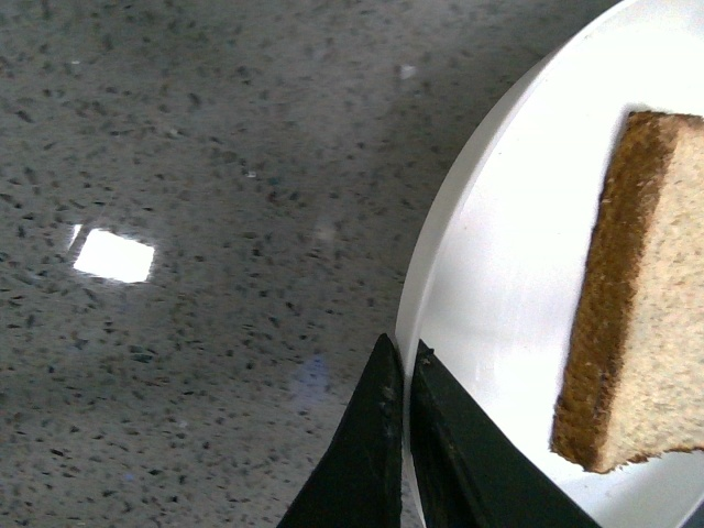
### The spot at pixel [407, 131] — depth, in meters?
Estimated at 0.12 meters.

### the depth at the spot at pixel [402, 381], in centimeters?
8 centimeters from the camera.

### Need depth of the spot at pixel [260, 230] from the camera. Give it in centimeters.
Around 11 centimeters.

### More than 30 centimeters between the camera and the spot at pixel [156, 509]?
no

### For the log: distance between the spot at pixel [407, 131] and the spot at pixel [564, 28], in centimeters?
It comes to 6 centimeters.

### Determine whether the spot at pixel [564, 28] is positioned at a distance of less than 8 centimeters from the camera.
no

